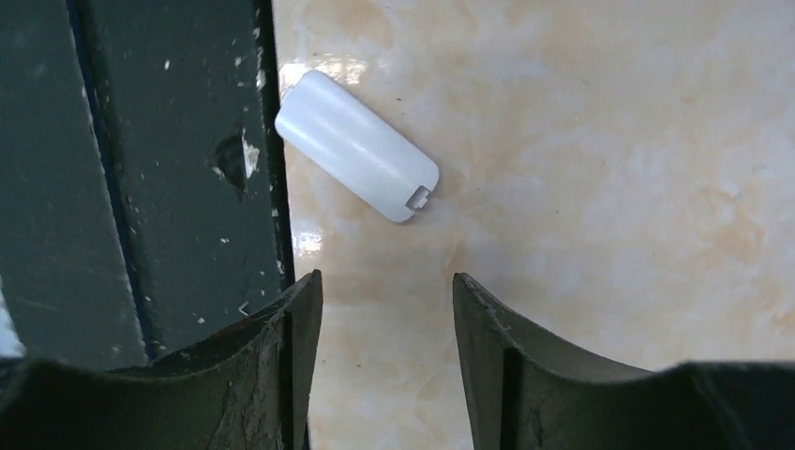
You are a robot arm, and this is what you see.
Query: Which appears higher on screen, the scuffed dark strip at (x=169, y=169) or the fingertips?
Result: The scuffed dark strip at (x=169, y=169) is higher in the picture.
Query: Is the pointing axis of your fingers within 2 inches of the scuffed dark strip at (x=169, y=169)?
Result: no
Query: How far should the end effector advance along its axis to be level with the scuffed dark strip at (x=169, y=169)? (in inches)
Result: I'd say 1.4 inches.
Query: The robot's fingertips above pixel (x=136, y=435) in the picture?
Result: Yes.
